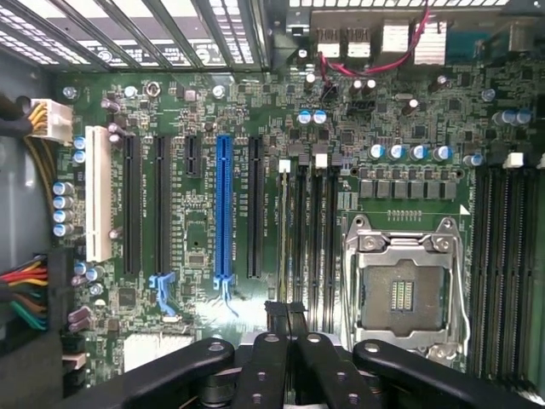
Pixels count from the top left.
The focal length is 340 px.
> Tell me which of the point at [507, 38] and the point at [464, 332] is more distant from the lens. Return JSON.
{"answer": "point at [464, 332]"}
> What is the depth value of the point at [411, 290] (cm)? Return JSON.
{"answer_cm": 21.6}
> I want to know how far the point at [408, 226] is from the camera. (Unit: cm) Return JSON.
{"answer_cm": 21.6}
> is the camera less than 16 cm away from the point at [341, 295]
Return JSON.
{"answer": false}
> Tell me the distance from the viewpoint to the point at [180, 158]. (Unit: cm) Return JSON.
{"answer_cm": 22.1}
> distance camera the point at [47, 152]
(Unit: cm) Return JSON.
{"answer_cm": 21.6}
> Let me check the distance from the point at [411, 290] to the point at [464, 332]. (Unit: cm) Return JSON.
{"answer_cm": 4.3}
